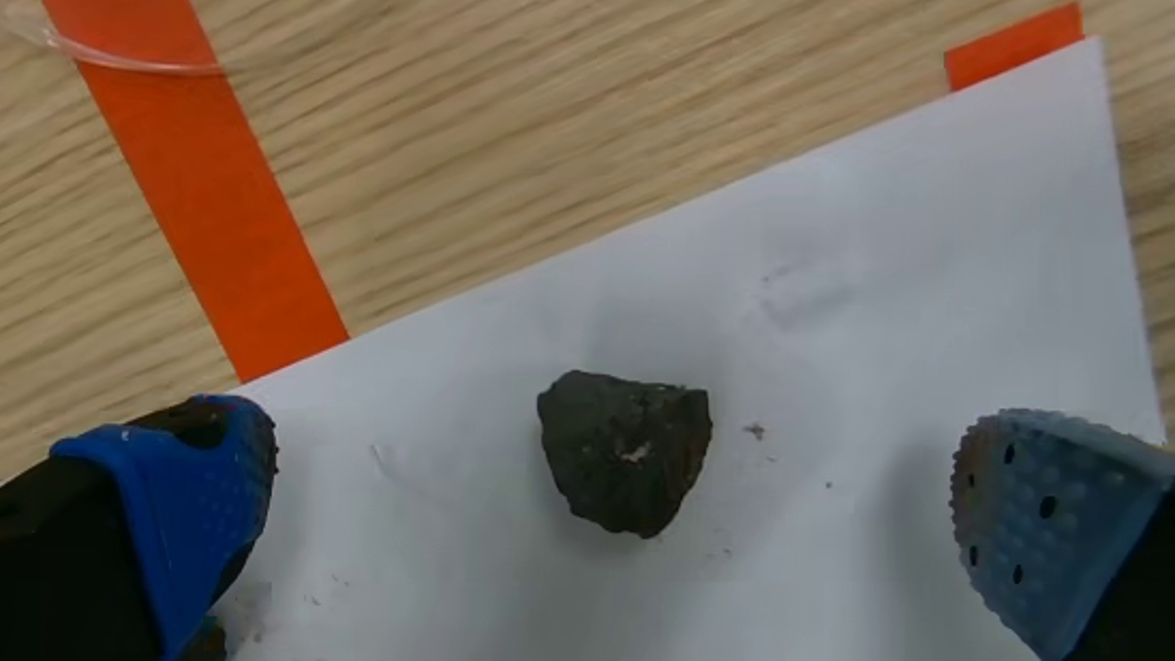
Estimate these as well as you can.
Would you mind estimating how wide the dark mineral at pixel (623,441) is? In centimeters, please. I'd put it at 2.6 centimetres.
